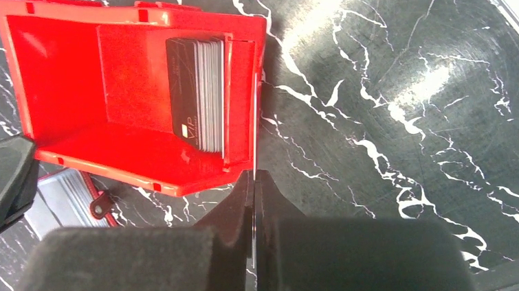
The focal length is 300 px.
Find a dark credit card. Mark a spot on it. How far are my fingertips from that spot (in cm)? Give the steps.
Where the fingertips would meet: at (243, 173), depth: about 14.9 cm
Dark credit card: at (181, 47), depth: about 23.1 cm
Forward = object depth - fingertip depth = 23.1 - 14.9 = 8.2 cm
Right of the fingertips: about -5.3 cm
Down from the fingertips: about -8.8 cm
Distance = sqrt(forward^2 + right^2 + down^2) = sqrt(8.2^2 + (-5.3)^2 + (-8.8)^2) = 13.1 cm
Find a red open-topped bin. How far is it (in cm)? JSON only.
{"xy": [86, 49], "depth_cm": 26.4}
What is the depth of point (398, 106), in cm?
21.6
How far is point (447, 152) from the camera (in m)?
0.216
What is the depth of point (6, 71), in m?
0.333
